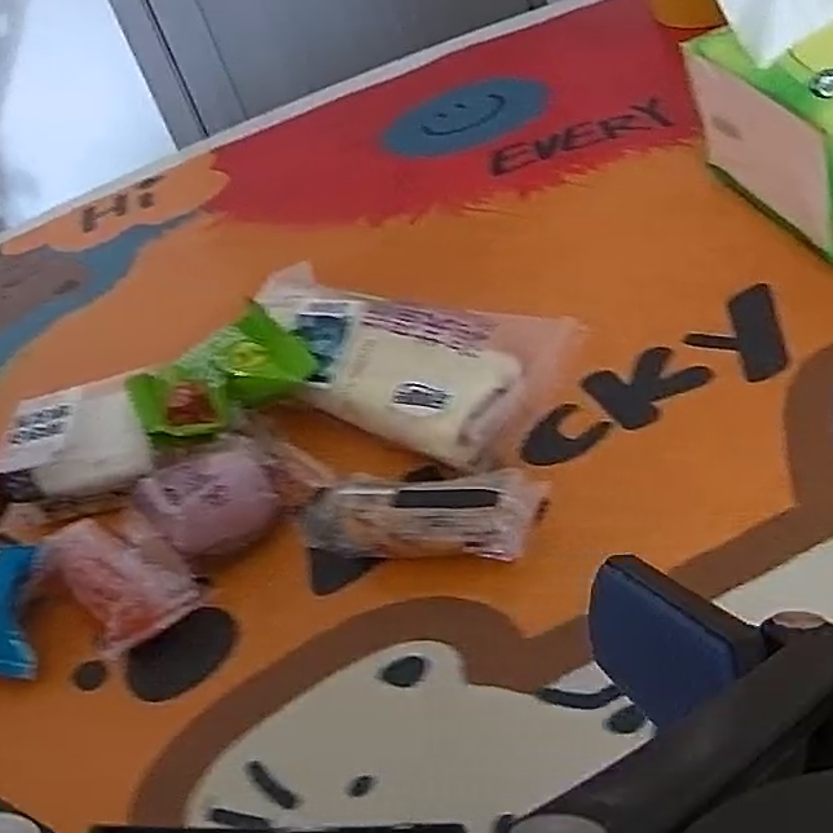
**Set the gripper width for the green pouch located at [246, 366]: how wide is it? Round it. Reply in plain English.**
Around 3 centimeters, I'd say.

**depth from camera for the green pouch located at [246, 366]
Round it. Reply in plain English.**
About 32 centimeters.

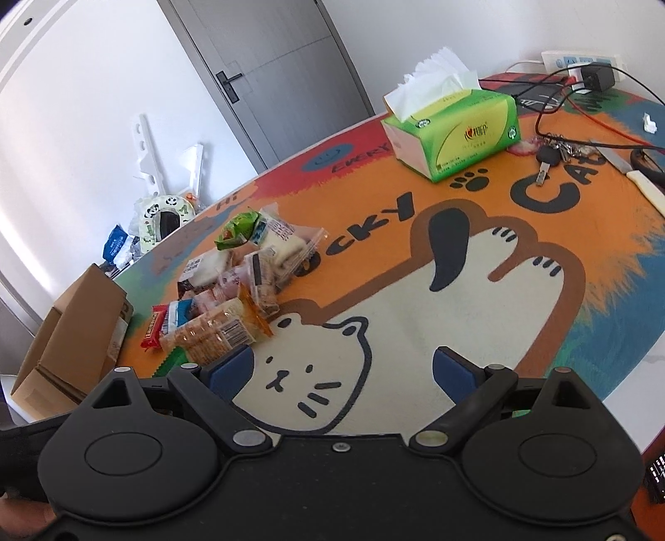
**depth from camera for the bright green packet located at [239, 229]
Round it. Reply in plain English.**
About 33 centimeters.

